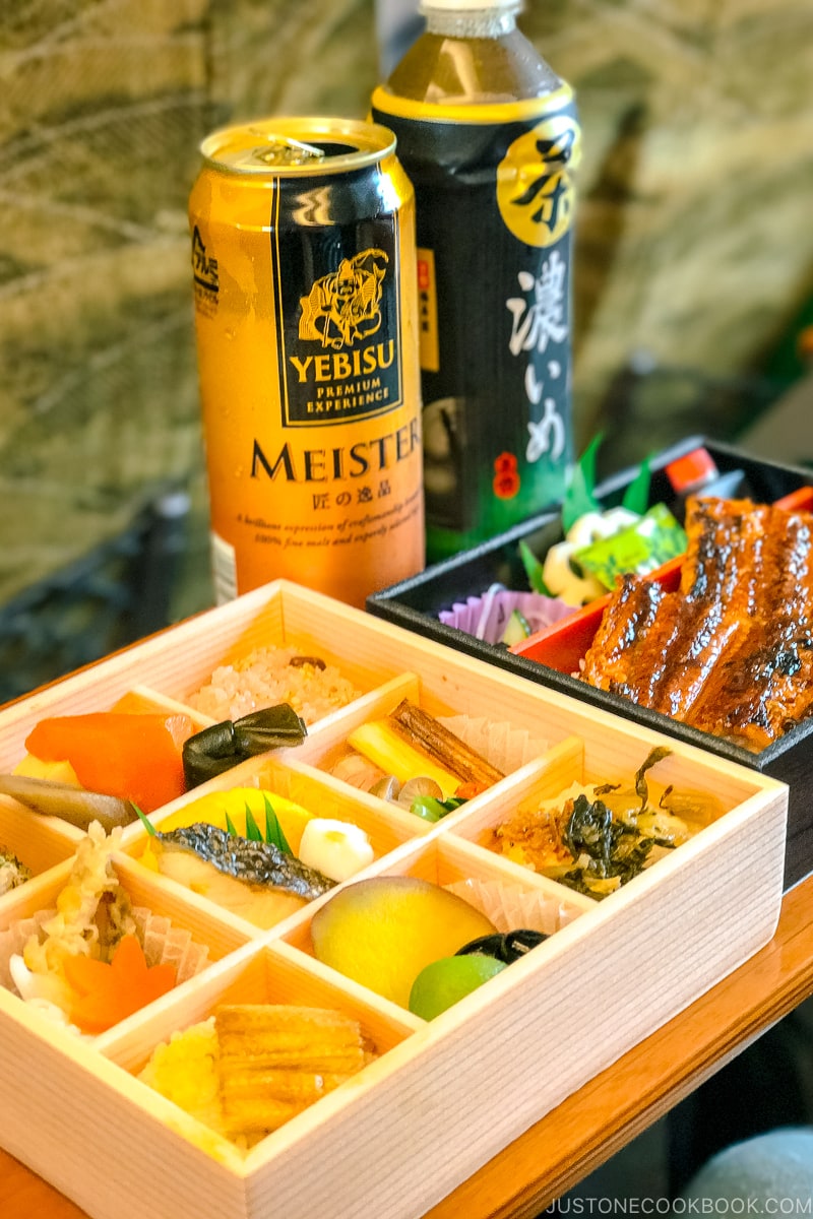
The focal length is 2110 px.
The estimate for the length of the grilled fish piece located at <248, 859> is 4.6 centimeters.
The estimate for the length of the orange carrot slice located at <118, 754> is 4.2 centimeters.
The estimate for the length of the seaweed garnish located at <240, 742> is 3.4 centimeters.
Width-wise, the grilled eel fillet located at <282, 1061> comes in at 2.6 centimeters.
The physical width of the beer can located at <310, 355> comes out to 6.4 centimeters.
